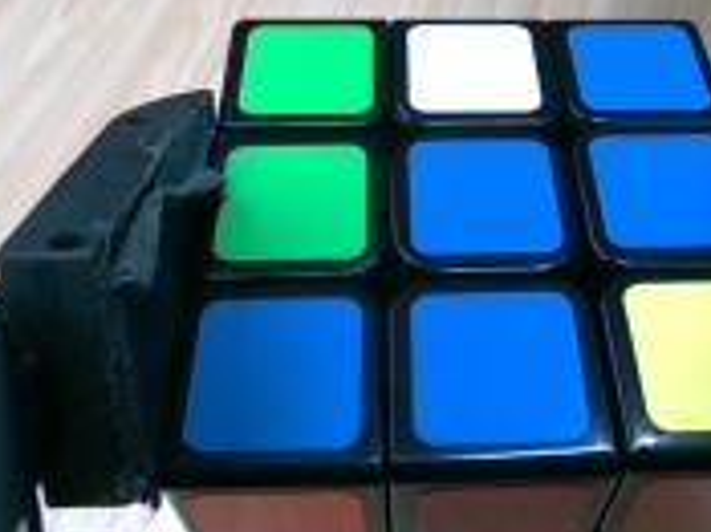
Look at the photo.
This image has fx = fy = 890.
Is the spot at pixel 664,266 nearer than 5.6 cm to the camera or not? No.
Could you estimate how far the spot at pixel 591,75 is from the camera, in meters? It's 0.104 m away.
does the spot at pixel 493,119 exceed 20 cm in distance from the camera No.
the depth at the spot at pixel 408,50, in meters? 0.110 m, roughly.
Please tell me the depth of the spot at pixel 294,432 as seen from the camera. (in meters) Depth: 0.081 m.
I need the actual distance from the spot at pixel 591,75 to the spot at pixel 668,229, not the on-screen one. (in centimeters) Looks like 2.5 cm.
